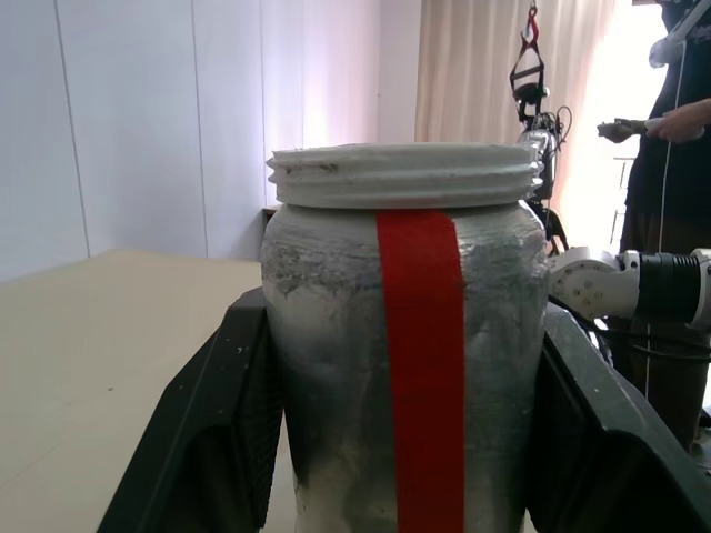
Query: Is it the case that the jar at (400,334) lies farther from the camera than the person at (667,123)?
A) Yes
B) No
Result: B
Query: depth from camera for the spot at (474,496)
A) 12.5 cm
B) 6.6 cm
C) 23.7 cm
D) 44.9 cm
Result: B
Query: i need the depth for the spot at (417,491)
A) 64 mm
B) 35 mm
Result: A
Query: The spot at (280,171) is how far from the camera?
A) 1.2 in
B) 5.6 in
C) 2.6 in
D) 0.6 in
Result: C
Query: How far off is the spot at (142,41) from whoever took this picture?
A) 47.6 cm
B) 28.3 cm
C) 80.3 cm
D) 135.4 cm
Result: C
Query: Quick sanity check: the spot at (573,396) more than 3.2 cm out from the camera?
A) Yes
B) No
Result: A
